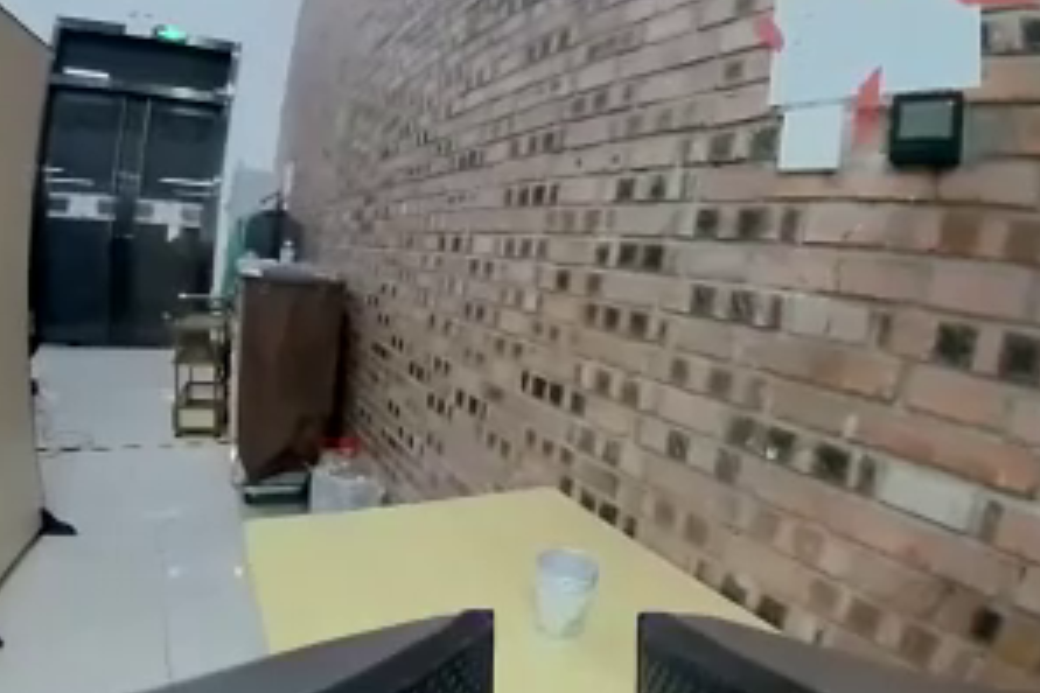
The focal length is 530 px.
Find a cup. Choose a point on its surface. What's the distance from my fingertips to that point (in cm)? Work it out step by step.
Where the fingertips would meet: pixel (592, 605), depth: about 11.0 cm
Cup: pixel (562, 593), depth: about 58.4 cm
Ahead = object depth - fingertip depth = 58.4 - 11.0 = 47.4 cm
Right of the fingertips: about -0.1 cm
Down from the fingertips: about 21.5 cm
Distance = sqrt(ahead^2 + right^2 + down^2) = sqrt(47.4^2 + (-0.1)^2 + 21.5^2) = 52.0 cm
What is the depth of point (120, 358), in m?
4.129
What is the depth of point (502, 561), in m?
0.783
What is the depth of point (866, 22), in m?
0.572
